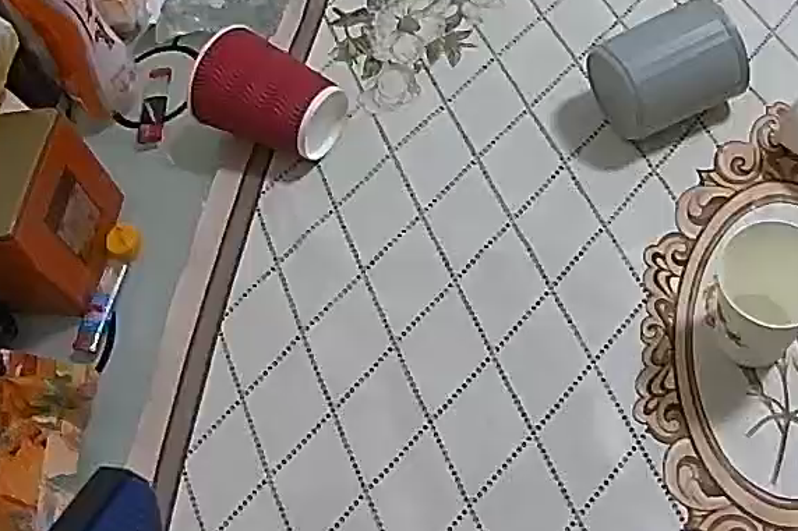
Would the grey cup survive a crop that discards the left half of the image?
A. no
B. yes

B

Sliding the camera sideways to get the grey cup out of the shot quickest, which way should it move, right or left?
A. right
B. left

B

